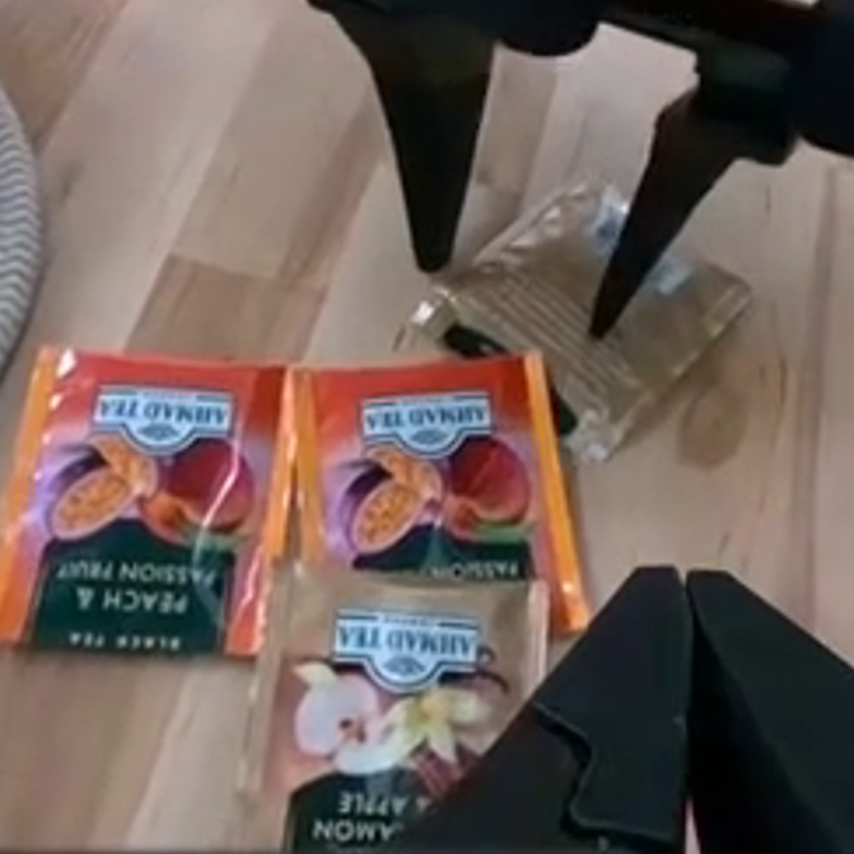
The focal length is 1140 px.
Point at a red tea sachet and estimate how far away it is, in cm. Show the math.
Position in the image: (148, 491)
Edge pixels: (4, 494), (283, 517)
Apparent size = √((283 − 4)² + (517 − 494)²) = 280 px
Physical size ≈ 6.4 cm
Distance = focal length × physical size / apparent size = 1140 × 6.4 / 280 = 26.1 cm
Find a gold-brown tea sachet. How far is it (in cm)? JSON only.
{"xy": [397, 670], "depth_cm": 25.7}
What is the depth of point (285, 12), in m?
0.350
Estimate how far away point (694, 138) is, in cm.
27.2
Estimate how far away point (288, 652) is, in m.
0.256
